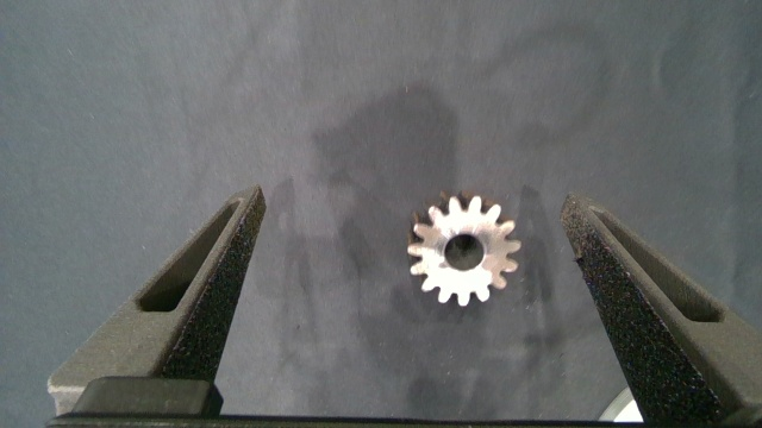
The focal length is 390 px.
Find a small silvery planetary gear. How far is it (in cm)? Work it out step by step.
Position in the image: (464, 249)
Endpoints: (451, 198), (473, 292)
Size in pixels = √((473 − 451)² + (292 − 198)²) = 97 px
Real size ≈ 3.7 cm
Depth = focal length × real size ÷ size in pixels = 390 × 3.7 ÷ 97 = 14.9 cm
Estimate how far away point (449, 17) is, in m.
0.155
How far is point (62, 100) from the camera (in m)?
0.161
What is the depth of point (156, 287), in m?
0.082
